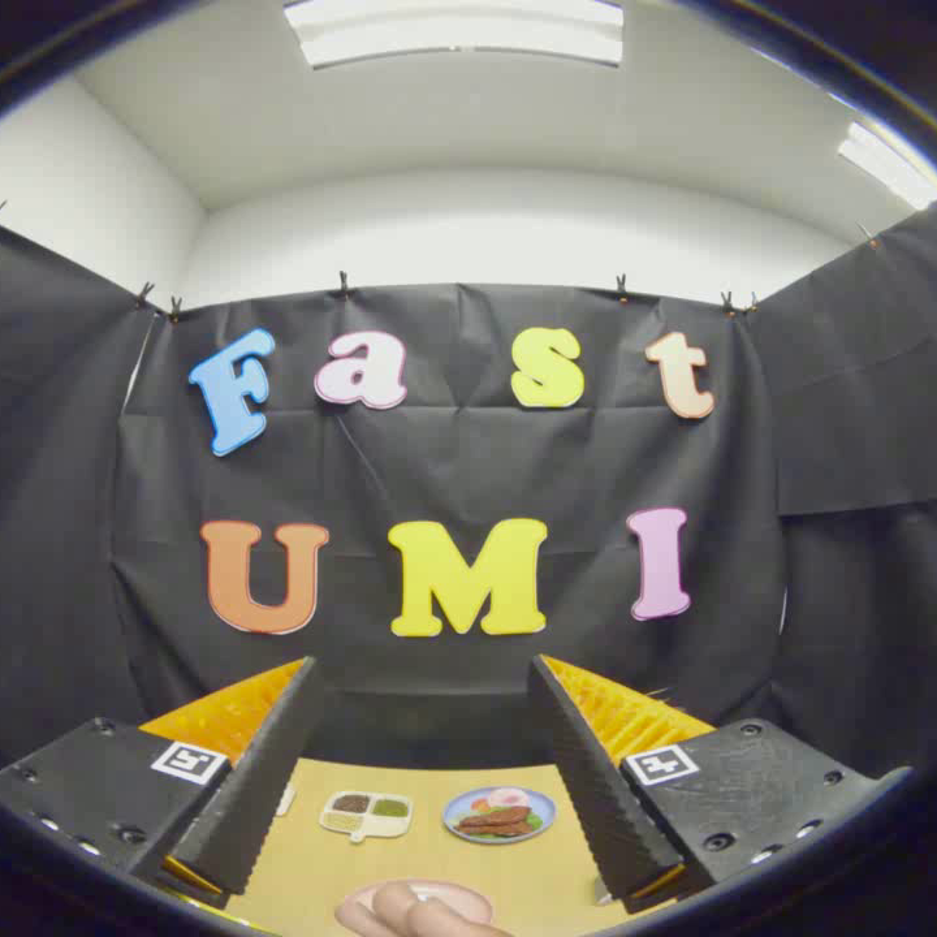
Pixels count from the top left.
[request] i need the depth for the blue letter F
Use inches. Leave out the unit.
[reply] 39.8
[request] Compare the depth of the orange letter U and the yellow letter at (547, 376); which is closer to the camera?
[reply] orange letter U
